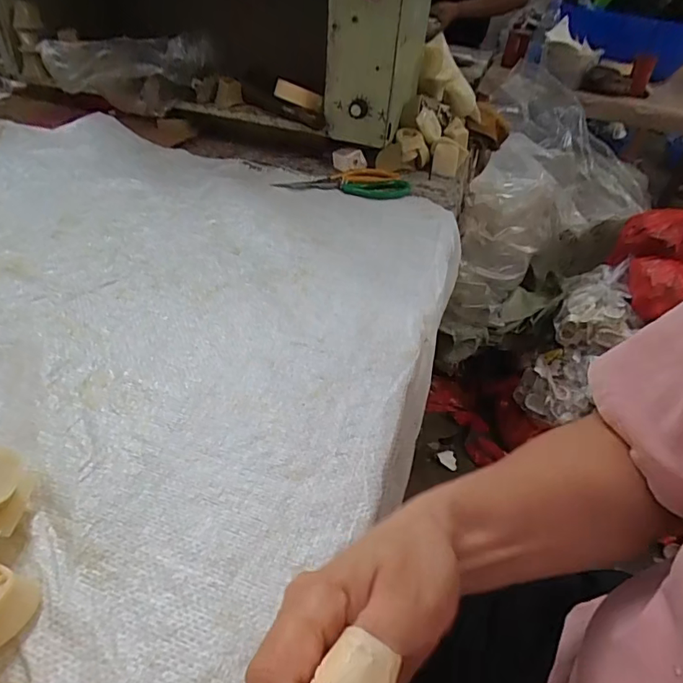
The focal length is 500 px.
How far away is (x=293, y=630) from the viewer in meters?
0.16

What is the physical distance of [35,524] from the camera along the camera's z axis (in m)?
0.28

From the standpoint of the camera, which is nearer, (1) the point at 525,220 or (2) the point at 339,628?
(2) the point at 339,628

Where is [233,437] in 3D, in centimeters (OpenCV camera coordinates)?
(-7.6, 6.7, 34.8)

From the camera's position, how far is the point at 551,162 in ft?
4.20

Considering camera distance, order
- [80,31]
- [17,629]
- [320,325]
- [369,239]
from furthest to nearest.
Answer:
[80,31], [369,239], [320,325], [17,629]

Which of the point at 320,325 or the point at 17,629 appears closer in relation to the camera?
the point at 17,629

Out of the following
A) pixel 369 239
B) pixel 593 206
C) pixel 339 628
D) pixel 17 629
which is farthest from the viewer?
pixel 593 206

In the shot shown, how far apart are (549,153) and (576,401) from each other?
0.65 meters

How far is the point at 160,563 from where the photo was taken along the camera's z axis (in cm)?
27.4

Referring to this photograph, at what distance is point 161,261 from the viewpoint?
51.4cm

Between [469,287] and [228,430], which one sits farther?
[469,287]

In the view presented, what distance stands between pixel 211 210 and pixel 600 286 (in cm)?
103.6

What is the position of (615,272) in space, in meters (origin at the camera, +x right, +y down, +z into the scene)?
(0.703, -0.177, 1.270)

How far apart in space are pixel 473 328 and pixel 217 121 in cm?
73.9

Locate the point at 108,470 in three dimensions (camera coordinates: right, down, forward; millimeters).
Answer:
(-147, 82, 313)

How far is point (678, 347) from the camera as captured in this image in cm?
26.3

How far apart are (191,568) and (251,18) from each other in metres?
0.83

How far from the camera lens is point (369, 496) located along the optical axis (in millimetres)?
320

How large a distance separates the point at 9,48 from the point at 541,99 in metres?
1.31

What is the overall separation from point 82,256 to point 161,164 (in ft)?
0.91

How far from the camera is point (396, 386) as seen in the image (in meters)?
0.40

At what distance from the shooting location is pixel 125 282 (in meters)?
0.48
